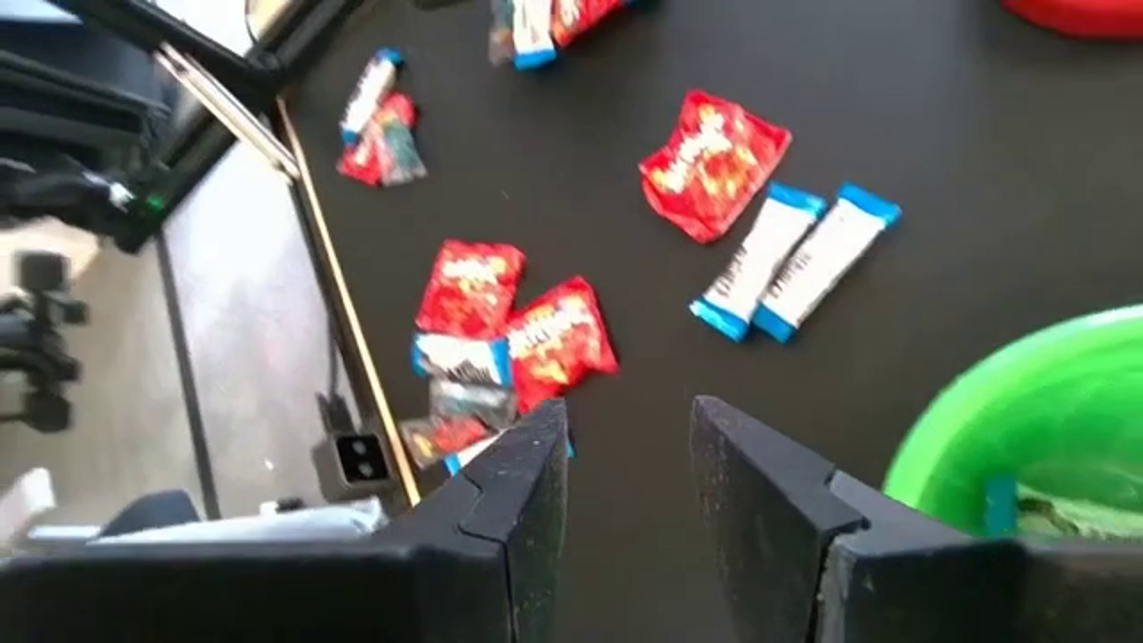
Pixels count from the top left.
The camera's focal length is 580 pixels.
**Question:** To put the green basket at [1033, 418] where the red candy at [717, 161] is, should it go right or left in the photo?
**Answer:** left

**Question:** Can you confirm whether the red candy is wider than 3 cm?
**Answer:** yes

**Question:** As seen in the frame, should the red candy be carried up or down to reach the green basket at [1033, 418]?
**Answer:** down

